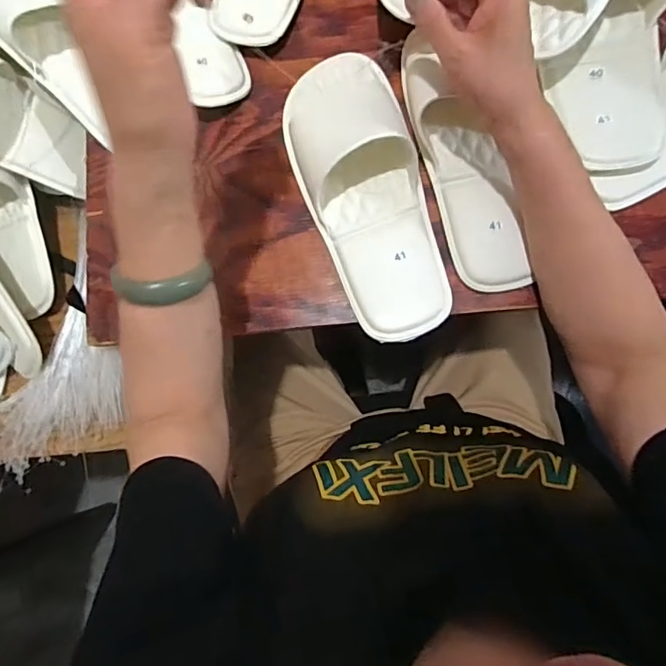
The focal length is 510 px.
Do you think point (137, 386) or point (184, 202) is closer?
point (184, 202)

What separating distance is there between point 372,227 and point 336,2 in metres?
0.23

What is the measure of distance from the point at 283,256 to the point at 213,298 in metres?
0.11

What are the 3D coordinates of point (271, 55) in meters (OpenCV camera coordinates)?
(-0.060, -0.267, 0.488)

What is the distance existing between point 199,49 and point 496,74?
27.6 centimetres

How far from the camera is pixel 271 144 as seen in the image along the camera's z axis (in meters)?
0.48

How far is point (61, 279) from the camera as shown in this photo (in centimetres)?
52.9

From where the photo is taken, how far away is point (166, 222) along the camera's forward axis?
0.31 m

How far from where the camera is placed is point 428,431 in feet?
1.31

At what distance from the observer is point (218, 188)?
0.48 m

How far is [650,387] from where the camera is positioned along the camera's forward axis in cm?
35.6

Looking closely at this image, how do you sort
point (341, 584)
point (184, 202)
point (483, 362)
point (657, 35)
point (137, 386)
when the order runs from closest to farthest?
point (341, 584)
point (184, 202)
point (137, 386)
point (657, 35)
point (483, 362)

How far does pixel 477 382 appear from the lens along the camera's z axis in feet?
2.01

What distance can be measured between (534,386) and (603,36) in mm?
368

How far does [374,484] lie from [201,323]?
16.7 cm

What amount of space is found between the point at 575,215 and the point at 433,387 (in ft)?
1.04

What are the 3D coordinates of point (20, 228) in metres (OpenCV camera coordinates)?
(-0.313, -0.105, 0.507)

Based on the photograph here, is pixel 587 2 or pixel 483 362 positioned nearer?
pixel 587 2

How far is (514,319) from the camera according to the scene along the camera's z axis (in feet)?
2.04

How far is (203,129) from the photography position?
0.48 m

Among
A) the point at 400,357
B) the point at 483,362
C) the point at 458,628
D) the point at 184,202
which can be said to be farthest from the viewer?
the point at 400,357

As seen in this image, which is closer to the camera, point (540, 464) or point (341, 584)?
point (341, 584)

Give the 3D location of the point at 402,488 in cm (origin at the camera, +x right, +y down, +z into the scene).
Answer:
(4.5, 10.0, 32.5)
